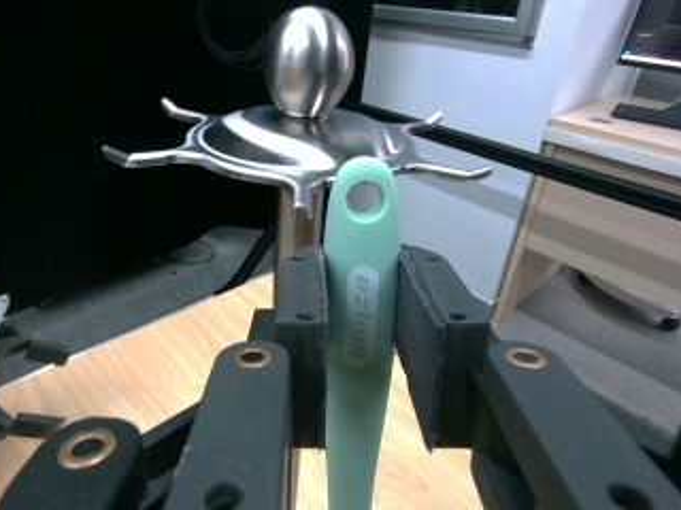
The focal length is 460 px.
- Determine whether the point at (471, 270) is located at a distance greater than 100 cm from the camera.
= yes
